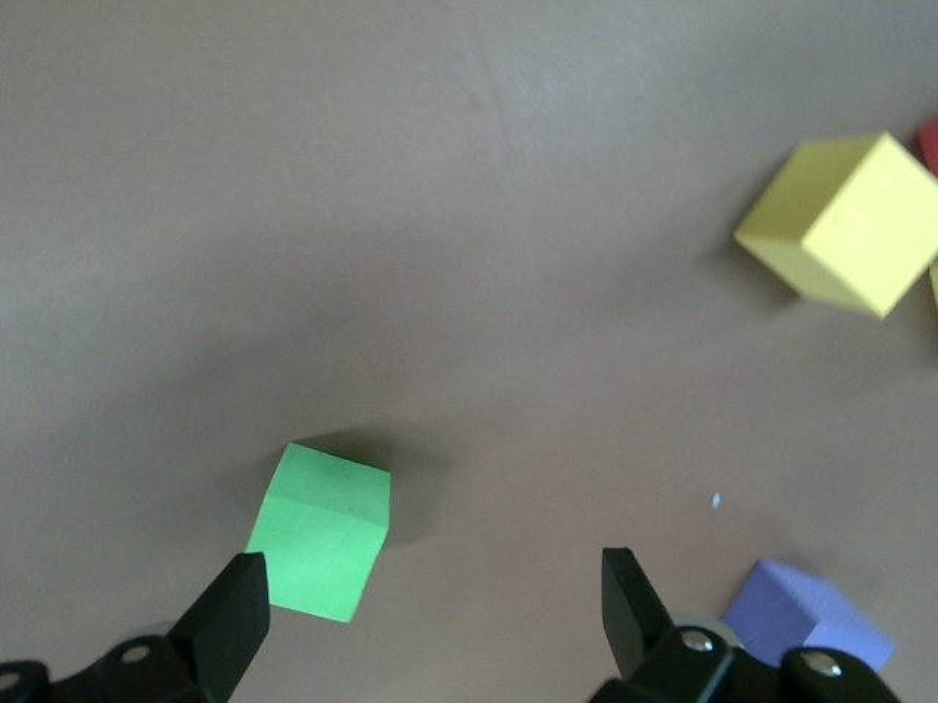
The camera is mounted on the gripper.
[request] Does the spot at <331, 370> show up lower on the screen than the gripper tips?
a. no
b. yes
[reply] a. no
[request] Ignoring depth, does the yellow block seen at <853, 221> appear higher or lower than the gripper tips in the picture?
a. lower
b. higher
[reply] b. higher
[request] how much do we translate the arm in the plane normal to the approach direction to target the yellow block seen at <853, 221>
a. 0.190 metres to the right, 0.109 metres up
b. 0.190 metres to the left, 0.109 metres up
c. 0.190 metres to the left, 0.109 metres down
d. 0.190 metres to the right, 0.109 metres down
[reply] a. 0.190 metres to the right, 0.109 metres up
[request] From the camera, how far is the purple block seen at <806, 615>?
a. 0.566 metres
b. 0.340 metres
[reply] b. 0.340 metres
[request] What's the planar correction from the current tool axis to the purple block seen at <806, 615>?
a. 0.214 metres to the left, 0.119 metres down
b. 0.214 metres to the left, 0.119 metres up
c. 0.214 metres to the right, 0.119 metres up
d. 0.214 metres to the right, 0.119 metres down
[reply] d. 0.214 metres to the right, 0.119 metres down
